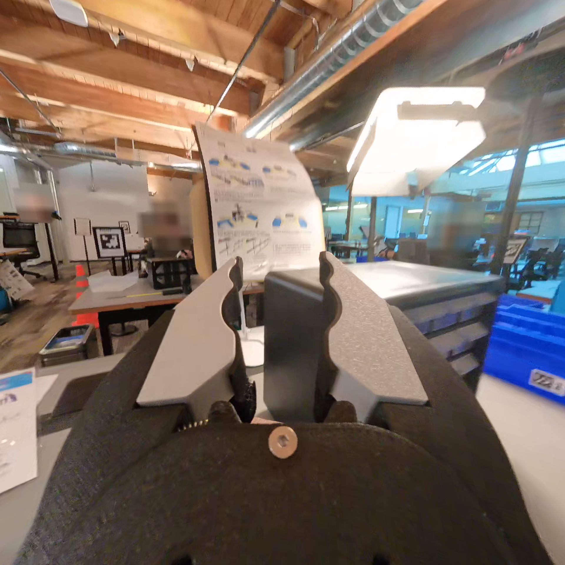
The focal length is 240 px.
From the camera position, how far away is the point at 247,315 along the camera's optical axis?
106.80 inches

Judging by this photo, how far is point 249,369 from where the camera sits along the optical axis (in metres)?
0.46

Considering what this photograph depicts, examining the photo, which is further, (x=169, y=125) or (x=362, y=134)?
(x=169, y=125)

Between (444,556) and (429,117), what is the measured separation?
23.53 inches

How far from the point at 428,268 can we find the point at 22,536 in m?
0.52

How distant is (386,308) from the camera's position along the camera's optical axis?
0.09m

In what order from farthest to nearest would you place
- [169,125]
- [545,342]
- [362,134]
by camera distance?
[169,125], [362,134], [545,342]

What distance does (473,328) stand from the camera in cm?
30.5

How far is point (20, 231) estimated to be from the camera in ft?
13.20

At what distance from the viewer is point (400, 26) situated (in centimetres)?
205.8

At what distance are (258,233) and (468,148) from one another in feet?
1.63

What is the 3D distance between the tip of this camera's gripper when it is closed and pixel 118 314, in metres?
1.76

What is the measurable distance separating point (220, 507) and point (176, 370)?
0.121 ft

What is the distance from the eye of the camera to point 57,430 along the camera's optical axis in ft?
1.02

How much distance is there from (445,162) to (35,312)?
4311 millimetres

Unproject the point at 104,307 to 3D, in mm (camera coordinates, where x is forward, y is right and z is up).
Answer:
(1369, -1031, -145)

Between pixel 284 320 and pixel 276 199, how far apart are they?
1.330 ft

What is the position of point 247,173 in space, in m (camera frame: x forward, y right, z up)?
(0.577, -0.086, 0.265)

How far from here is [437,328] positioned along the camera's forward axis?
0.27 metres

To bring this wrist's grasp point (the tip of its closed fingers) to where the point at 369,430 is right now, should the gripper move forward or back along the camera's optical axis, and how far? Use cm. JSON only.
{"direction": "back", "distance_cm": 10.0}

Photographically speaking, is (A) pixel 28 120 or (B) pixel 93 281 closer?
(B) pixel 93 281

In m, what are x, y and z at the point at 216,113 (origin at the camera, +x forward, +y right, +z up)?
(4.986, -1.396, 3.550)

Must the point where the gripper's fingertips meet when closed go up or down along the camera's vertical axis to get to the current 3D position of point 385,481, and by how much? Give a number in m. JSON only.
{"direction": "down", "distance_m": 0.054}

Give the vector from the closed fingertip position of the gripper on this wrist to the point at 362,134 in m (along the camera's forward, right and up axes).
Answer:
(0.420, 0.194, 0.340)

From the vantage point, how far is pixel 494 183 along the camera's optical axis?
4896mm

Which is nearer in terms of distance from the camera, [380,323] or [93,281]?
[380,323]

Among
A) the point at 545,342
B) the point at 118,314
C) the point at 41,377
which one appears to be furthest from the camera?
the point at 118,314
